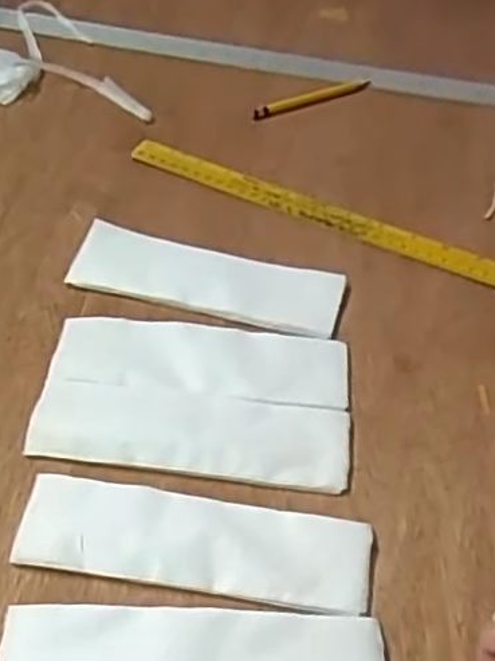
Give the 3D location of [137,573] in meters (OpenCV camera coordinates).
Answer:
(-0.057, 0.126, 0.397)

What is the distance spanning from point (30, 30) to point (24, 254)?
1.006ft

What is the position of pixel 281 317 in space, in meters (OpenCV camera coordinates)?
(0.022, -0.007, 0.535)

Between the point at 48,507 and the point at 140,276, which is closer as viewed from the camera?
the point at 48,507

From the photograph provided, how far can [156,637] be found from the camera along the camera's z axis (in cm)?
36.7

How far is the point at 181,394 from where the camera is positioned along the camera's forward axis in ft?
1.552

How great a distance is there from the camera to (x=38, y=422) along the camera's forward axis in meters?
0.456

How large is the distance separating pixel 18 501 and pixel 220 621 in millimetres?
133

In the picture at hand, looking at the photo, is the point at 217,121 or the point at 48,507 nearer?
the point at 48,507

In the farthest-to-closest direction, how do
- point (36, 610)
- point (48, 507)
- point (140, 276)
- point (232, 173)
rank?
1. point (232, 173)
2. point (140, 276)
3. point (48, 507)
4. point (36, 610)

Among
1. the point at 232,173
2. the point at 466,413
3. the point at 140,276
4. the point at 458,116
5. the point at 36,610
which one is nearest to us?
the point at 36,610

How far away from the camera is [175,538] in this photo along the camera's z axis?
0.410m

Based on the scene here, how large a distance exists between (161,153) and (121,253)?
4.98 inches

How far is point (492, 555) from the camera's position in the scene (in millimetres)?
426

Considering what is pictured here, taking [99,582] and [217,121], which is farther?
[217,121]

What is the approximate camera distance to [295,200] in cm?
62.8

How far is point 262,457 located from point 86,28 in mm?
514

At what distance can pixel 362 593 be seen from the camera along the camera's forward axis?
0.400 meters

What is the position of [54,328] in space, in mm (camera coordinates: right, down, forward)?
(-128, -1, 522)

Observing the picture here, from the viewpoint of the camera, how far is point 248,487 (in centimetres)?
44.4

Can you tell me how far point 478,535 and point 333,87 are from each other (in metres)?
0.448

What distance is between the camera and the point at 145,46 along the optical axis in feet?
2.545

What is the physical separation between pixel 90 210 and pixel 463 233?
0.915 feet
